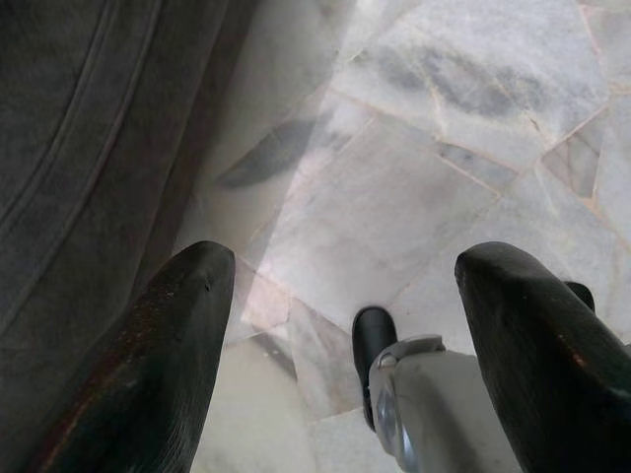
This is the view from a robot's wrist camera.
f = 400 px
[INFO] the spot at (x=401, y=446)/the spot at (x=230, y=451) closer to camera: The spot at (x=401, y=446).
[INFO] the spot at (x=315, y=392) depth from viewpoint: 0.644 metres.
[INFO] the spot at (x=53, y=372) camera range: 0.340 metres.
[INFO] the spot at (x=364, y=318) to the spot at (x=401, y=446) straight line: 0.391 metres.
